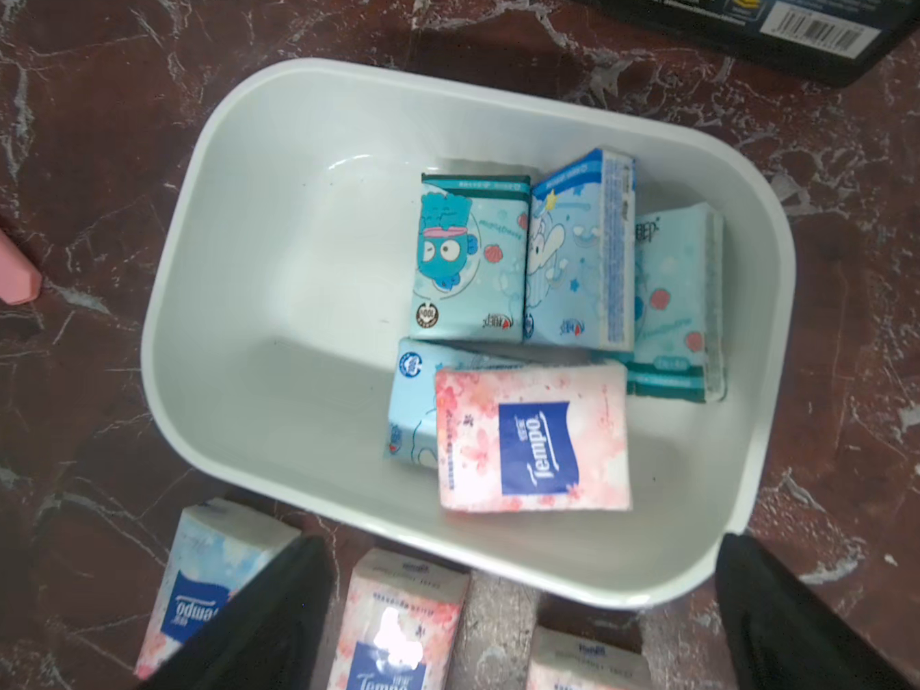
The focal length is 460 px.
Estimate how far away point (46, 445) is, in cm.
26.3
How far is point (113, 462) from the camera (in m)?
0.26
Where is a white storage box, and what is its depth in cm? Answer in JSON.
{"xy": [278, 309], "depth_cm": 24.9}
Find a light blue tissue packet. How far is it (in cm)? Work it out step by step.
Position in the image: (583, 203)
Endpoints: (578, 346), (582, 158)
Size in pixels = sqrt((582 - 578)**2 + (346 - 158)**2) = 188 px
Actual size ~ 7.0 cm
Distance from the camera = focal length * actual size / size in pixels = 460 * 7.0 / 188 = 17.1 cm
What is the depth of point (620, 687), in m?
0.19
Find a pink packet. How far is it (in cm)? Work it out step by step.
Position in the image: (529, 426)
Endpoints: (438, 443), (626, 435)
Size in pixels = sqrt((626 - 438)**2 + (443 - 435)**2) = 188 px
Actual size ~ 7.1 cm
Distance from the camera = focal length * actual size / size in pixels = 460 * 7.1 / 188 = 17.4 cm
